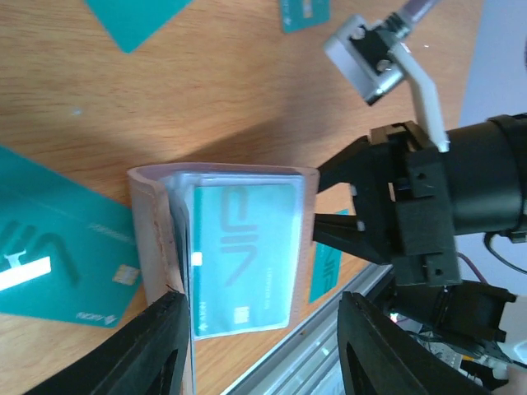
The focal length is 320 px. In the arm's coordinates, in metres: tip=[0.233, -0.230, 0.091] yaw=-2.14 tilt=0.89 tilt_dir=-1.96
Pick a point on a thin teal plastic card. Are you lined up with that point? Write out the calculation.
Thin teal plastic card: pixel (70, 261)
Spot straight below the gripper: (176, 261)
Offset right in the image ≈ -0.024 m
Offset up in the image ≈ -0.005 m
Image right, in the arm's axes = (cos(yaw), sin(yaw)) = (cos(-2.14), sin(-2.14)) = (-0.539, -0.842)
Image up, in the arm's axes = (-sin(yaw), cos(yaw)) = (0.842, -0.539)
Move = offset right · image right + offset up · image up = -0.024 · (-0.539, -0.842) + (-0.005) · (0.842, -0.539) = (0.009, 0.023) m
Goal = tip + move = (0.233, -0.230) + (0.009, 0.023) = (0.242, -0.207) m
Distance to move = √(0.009² + 0.023²) = 0.025 m
Lined up (within 0.02 m)? 0.025 ≥ 0.02, so no
